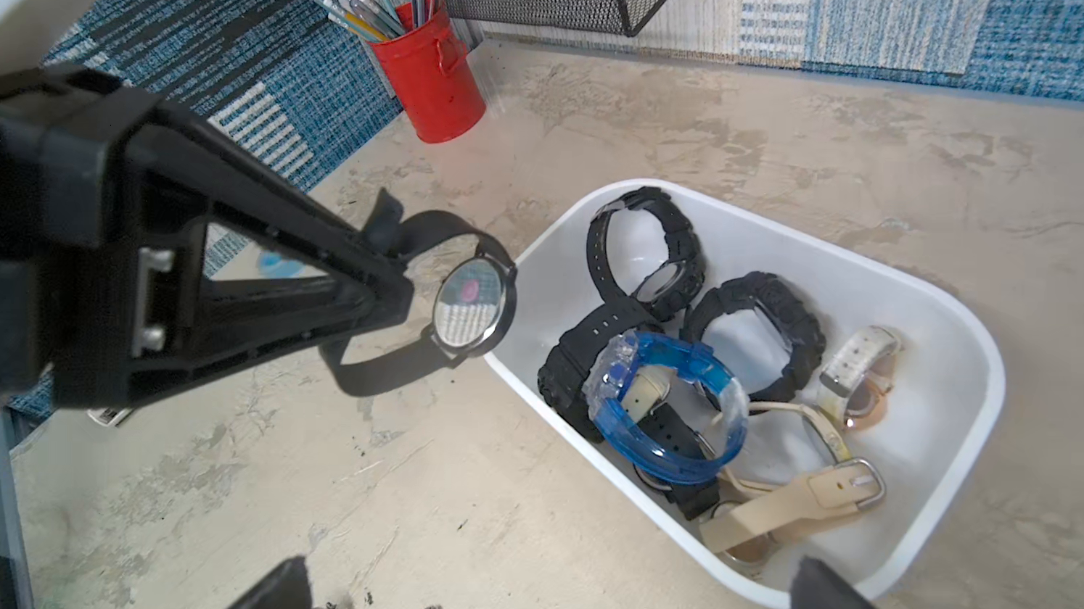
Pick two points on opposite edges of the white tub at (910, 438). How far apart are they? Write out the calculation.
Physical span ≈ 25.1 cm
Edges: (524, 250), (947, 506)
Apparent span = √((947 − 524)² + (506 − 250)²) = 494 px
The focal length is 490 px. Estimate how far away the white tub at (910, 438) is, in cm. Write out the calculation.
Distance from the camera = focal length × physical span ÷ apparent span = 490 × 25.1 ÷ 494 = 24.9 cm
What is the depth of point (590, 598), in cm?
26.1
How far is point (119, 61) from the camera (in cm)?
51.1
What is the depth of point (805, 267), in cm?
27.9
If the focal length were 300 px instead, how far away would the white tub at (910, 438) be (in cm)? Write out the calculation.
Distance from the camera = focal length × physical span ÷ apparent span = 300 × 25.1 ÷ 494 = 15.2 cm
